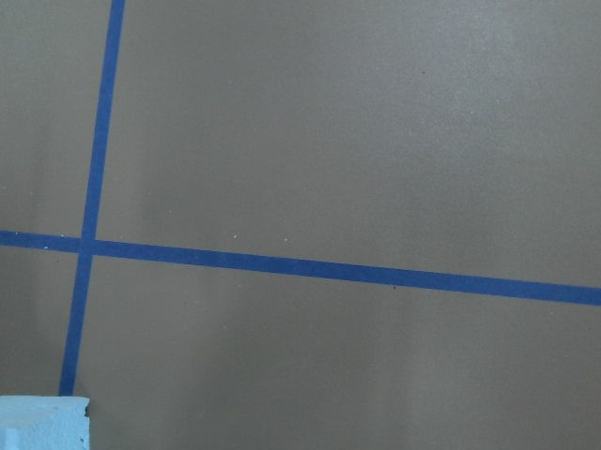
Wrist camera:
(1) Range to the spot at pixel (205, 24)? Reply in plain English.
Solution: I'd estimate 0.292 m.
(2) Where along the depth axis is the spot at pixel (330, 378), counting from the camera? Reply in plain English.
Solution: Maybe 0.262 m.
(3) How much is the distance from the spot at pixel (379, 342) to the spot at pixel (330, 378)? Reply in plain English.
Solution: It comes to 0.037 m.
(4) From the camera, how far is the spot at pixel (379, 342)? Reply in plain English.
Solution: 0.261 m or so.
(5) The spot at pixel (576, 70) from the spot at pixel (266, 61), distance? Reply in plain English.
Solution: Close to 0.193 m.
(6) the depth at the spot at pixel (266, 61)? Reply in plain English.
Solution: Depth: 0.285 m.
